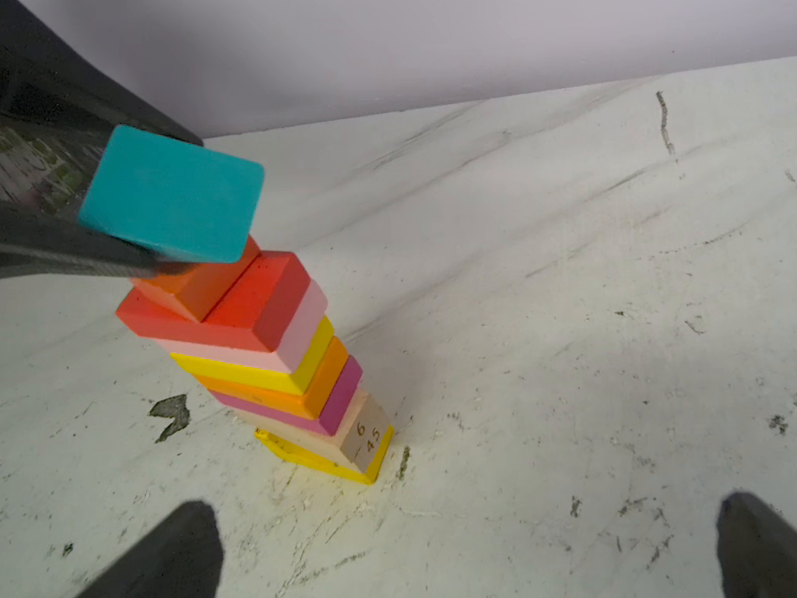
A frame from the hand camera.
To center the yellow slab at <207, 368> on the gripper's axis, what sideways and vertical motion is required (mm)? left 94; down 49
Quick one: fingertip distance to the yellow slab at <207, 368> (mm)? 143
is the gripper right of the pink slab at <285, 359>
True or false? true
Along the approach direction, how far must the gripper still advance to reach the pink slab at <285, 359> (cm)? 7.8
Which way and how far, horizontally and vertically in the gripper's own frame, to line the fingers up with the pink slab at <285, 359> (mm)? left 57; down 31
